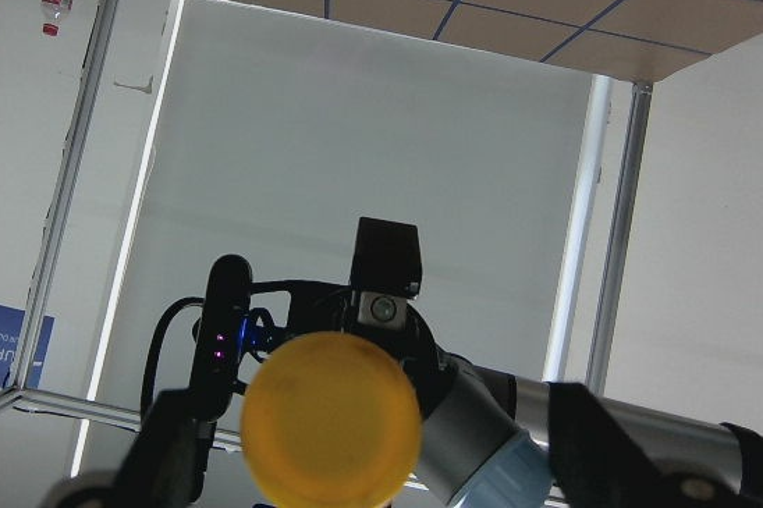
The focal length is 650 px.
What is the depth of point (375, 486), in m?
0.217
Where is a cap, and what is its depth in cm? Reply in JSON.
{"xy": [332, 423], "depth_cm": 22.2}
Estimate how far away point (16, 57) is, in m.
2.448
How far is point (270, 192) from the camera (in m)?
2.387
